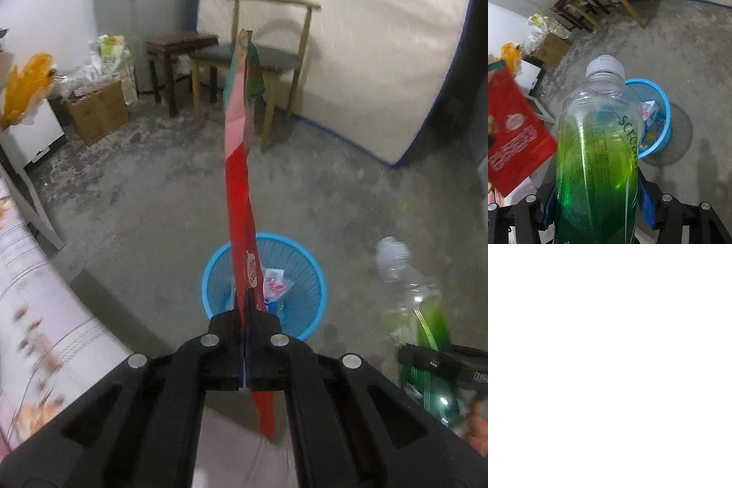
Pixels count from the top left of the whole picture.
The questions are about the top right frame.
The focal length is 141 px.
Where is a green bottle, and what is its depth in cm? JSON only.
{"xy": [597, 159], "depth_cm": 8.4}
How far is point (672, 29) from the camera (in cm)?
52.7
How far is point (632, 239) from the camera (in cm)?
7.2
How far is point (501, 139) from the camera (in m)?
0.186
